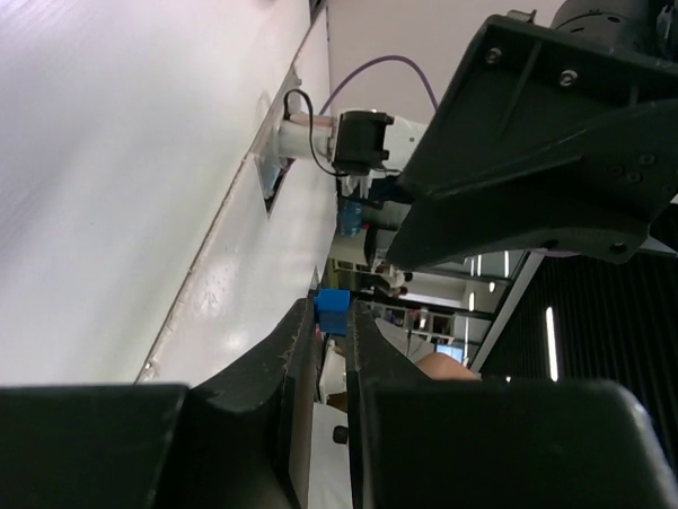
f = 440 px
**Question:** Depth comparison between the surface at (291, 468) and the blue lego at (332, 308): which is farther? Format: JSON
**Answer:** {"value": "blue lego at (332, 308)"}

**Question:** The blue lego at (332, 308) from the surface at (498, 356), distance, in centimetres? Roughly is fine. Format: JSON
**Answer:** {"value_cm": 565}

**Question:** closest to cam between the surface at (455, 286) and the surface at (270, 263)? Format: JSON
**Answer:** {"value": "surface at (270, 263)"}

**Question:** Assess if the surface at (402, 244) is at a larger distance from the camera than the surface at (498, 356). Format: JSON
**Answer:** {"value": false}

**Question:** What's nearer the camera in this picture, the surface at (173, 226) or the surface at (414, 125)? Format: JSON
**Answer:** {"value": "surface at (173, 226)"}

**Question:** how far the surface at (270, 263) from the surface at (402, 244)
Give it in centimetres. Roughly is fine. Format: JSON
**Answer:** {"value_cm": 53}

